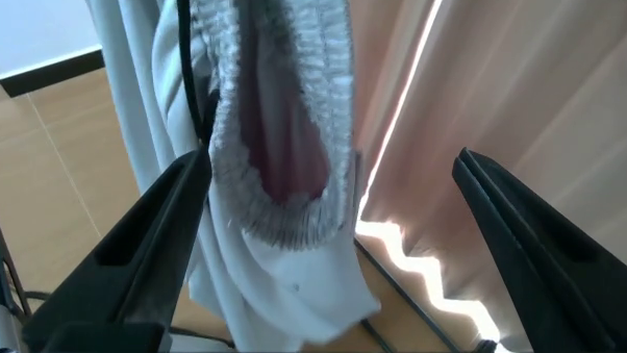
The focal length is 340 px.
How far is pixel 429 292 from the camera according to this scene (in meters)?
1.062

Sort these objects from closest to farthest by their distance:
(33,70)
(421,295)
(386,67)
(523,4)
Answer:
(523,4) → (386,67) → (421,295) → (33,70)

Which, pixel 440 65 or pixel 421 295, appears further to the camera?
pixel 421 295

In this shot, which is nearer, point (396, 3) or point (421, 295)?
point (396, 3)

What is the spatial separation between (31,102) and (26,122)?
0.119 metres

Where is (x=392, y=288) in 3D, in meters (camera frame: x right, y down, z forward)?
(0.243, 0.348, 1.047)

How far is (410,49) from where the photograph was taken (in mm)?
688

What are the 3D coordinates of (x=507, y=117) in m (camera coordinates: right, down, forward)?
(0.369, -0.113, 0.640)

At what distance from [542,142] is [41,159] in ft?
5.378

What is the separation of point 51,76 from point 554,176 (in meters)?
1.931

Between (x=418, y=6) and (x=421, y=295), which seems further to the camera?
(x=421, y=295)

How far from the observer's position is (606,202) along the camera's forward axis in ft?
1.979

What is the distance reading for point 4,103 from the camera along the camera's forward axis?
4.767 feet

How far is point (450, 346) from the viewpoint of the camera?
975 mm

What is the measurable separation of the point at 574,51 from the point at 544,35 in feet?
0.160

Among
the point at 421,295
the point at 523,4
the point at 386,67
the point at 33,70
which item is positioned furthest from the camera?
the point at 33,70

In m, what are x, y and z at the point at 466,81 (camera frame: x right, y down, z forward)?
(0.298, -0.185, 0.660)

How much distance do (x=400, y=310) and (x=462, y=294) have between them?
21.3cm

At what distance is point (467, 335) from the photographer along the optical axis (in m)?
0.997

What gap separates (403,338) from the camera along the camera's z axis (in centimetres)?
97.2

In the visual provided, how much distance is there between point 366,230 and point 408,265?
177 millimetres

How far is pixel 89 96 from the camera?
148.9cm

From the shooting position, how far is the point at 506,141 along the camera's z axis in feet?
2.194
